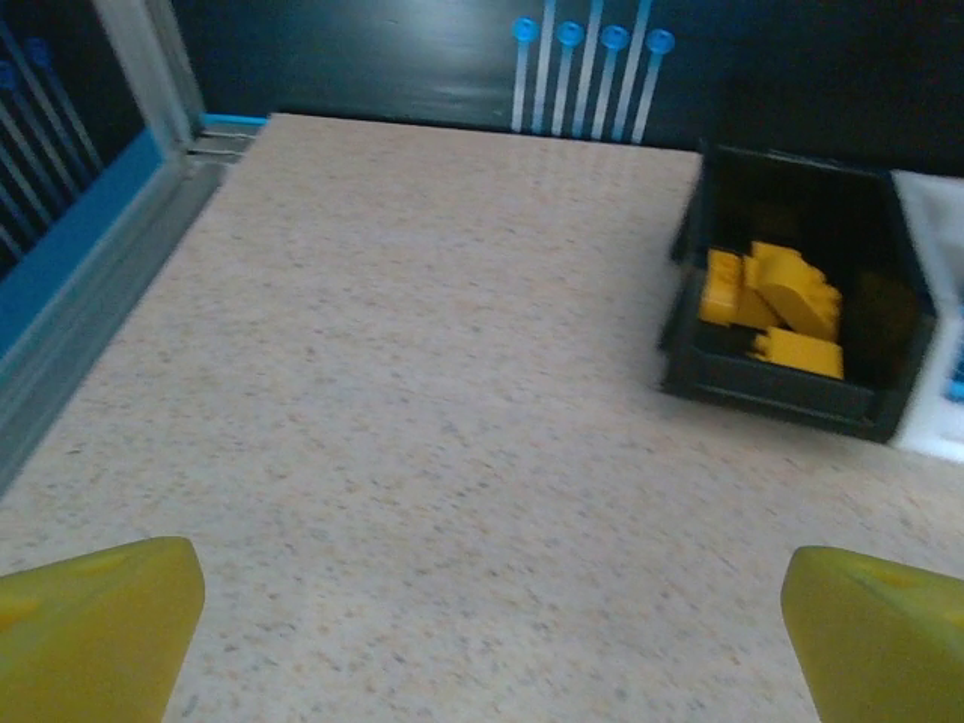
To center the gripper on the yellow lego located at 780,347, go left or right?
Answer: right
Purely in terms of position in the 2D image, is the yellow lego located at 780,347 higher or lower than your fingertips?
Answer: higher
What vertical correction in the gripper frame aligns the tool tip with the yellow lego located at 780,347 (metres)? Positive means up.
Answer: -0.070
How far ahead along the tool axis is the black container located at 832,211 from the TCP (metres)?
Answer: 0.329
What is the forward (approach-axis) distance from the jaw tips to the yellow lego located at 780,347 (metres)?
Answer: 0.232
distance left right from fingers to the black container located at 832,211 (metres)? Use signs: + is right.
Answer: 0.227
